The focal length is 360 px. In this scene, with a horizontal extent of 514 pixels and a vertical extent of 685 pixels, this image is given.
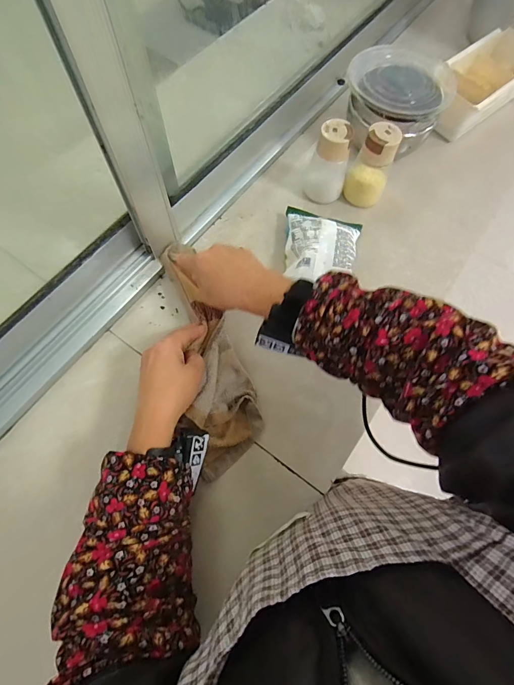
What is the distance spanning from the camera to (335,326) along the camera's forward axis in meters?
0.325

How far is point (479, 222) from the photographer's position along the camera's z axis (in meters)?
0.584

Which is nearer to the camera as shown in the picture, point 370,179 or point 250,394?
point 250,394

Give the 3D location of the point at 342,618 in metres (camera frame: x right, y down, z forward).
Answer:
(0.047, 0.151, 0.194)

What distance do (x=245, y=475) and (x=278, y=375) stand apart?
0.129 meters

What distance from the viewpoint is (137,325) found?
0.488 m

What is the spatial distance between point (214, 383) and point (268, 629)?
26.3cm

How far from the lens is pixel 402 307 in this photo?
309 mm

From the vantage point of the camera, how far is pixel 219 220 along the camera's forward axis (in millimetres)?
557

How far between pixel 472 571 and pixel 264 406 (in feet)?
0.951

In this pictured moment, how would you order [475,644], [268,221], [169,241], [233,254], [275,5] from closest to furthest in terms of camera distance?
[475,644], [233,254], [169,241], [268,221], [275,5]

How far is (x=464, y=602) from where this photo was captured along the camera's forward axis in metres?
0.175

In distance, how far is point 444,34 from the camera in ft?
2.921

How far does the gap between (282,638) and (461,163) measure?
0.725 metres

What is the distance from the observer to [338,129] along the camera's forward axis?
0.491 metres

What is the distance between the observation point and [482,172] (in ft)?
2.000

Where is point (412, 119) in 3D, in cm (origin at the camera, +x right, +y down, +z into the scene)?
(23.4, -33.6, 53.7)

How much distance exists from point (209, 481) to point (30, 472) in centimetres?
20.5

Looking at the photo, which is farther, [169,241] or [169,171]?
[169,241]

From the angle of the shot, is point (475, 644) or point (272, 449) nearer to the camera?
point (475, 644)

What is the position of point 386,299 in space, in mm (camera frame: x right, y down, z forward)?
(117, -39, 322)

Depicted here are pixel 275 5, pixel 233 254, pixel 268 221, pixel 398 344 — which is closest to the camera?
pixel 398 344

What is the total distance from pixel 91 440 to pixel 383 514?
0.336 metres
